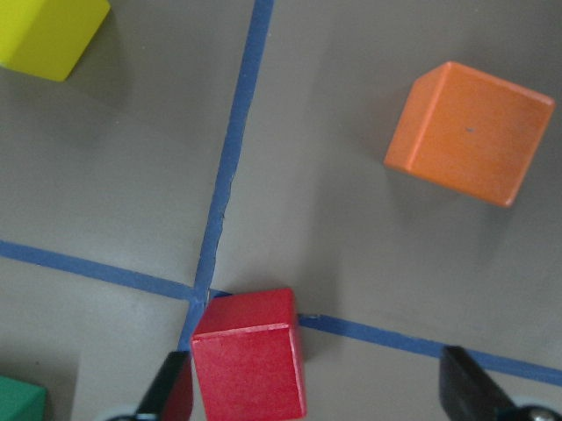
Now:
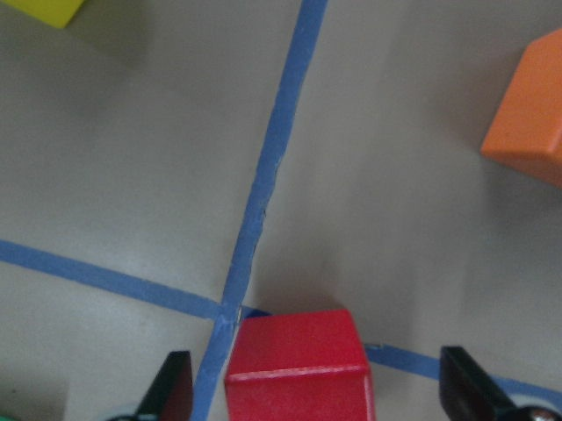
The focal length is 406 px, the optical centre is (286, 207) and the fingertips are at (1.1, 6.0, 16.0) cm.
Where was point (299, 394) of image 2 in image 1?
[243, 346]
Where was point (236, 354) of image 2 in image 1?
[201, 322]
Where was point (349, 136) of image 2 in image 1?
[285, 155]
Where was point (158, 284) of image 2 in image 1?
[145, 275]
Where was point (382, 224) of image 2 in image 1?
[313, 221]
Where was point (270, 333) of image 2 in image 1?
[228, 307]
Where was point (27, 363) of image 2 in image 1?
[47, 341]
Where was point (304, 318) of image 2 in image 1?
[255, 295]
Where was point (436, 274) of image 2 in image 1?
[357, 259]
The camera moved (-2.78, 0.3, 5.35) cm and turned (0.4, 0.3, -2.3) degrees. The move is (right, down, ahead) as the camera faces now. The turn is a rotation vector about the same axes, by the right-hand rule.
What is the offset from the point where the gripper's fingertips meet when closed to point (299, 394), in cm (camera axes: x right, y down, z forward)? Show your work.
Same point in image 1: (243, 346)
Lens distortion: small
With the camera's turn undone = (243, 346) rotated by (-0.4, -0.3, 2.3) degrees = (235, 347)
Parallax in x = 235 - 299 = -64 px
Pixels from centre = 235 - 286 = -51 px
Depth = (focal length * move right - pixels from centre * move ahead) / parallax = (406 * (-2.78) - (-51) * 5.35) / (-64) = (-1128.68 - (-272.85)) / (-64) = -855.83 / (-64) = 13.4 cm
Right of the camera = (x - centre x) * depth / focal length = (299 - 286) * 13.4 / 406 = 0.4 cm
Down from the camera = (y - centre y) * depth / focal length = (394 - 207) * 13.4 / 406 = 6.2 cm
Offset = (right, down, depth) - fingertips = (0.4, 6.2, 13.4) - (1.1, 6.0, 16.0) = (-0.7, 0.2, -2.6) cm
Between the fingers? maybe
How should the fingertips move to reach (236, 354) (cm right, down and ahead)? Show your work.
Same point in image 1: (201, 322)
Lens distortion: small
With the camera's turn undone = (201, 322) rotated by (-0.4, -0.3, 2.3) degrees = (194, 322)
Parallax in x = 194 - 236 = -42 px
Pixels from centre = 194 - 286 = -92 px
Depth = (focal length * move right - pixels from centre * move ahead) / parallax = (406 * (-2.78) - (-92) * 5.35) / (-42) = (-1128.68 - (-492.2)) / (-42) = -636.48 / (-42) = 15.2 cm
Right of the camera = (x - centre x) * depth / focal length = (236 - 286) * 15.2 / 406 = -1.9 cm
Down from the camera = (y - centre y) * depth / focal length = (354 - 207) * 15.2 / 406 = 5.5 cm
Offset = (right, down, depth) - fingertips = (-1.9, 5.5, 15.2) - (1.1, 6.0, 16.0) = (-3.0, -0.5, -0.8) cm
Between the fingers? maybe
